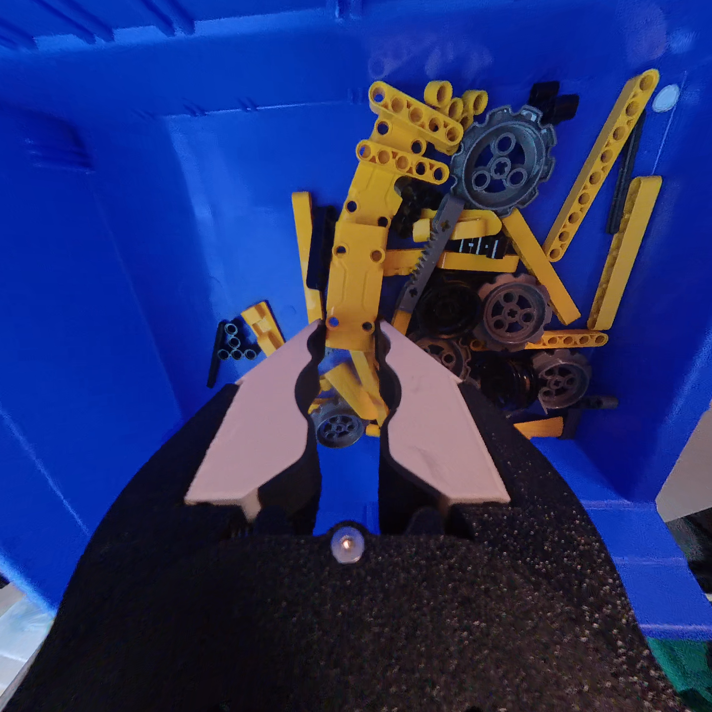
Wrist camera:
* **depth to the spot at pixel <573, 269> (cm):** 15.3
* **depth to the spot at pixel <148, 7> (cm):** 7.4
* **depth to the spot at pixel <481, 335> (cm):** 15.3
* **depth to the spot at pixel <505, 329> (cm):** 15.2
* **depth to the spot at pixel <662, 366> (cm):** 13.5
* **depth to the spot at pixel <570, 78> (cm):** 11.7
